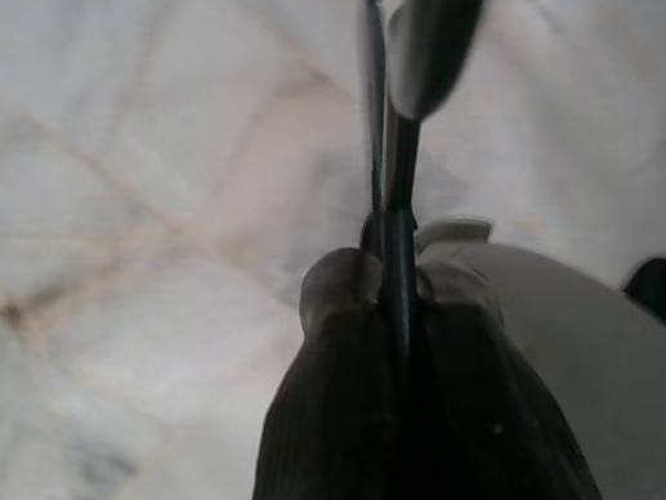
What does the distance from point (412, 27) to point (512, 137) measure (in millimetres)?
563

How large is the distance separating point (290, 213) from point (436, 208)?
172 millimetres

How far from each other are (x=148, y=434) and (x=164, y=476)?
0.061 meters

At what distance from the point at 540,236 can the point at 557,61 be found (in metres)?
0.199

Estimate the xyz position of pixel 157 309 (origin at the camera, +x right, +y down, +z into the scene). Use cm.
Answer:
(-21.6, 7.4, 65.6)

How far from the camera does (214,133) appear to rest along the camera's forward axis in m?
0.616

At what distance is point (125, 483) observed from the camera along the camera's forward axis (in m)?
0.700

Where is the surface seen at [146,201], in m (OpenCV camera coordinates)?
(-0.223, -0.058, 0.636)

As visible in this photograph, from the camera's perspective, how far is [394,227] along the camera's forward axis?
0.082 m

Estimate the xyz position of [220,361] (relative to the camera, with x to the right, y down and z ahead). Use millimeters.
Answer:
(-138, 139, 656)

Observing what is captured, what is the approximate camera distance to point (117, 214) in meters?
0.643

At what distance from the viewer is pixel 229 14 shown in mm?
595

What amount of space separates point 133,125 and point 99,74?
0.069 m

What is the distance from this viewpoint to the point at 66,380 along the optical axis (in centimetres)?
68.3

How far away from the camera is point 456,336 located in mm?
68

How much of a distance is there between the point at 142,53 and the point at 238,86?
11.8cm

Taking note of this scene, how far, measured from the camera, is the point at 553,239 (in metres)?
0.606

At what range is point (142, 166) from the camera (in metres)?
0.630
